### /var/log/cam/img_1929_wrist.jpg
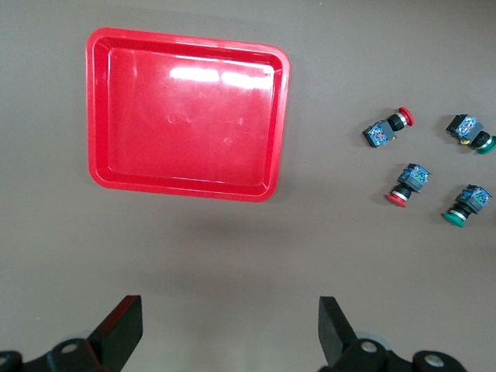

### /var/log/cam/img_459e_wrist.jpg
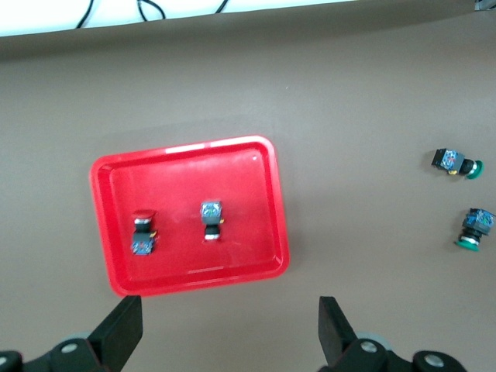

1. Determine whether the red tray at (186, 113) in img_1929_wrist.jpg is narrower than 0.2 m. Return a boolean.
false
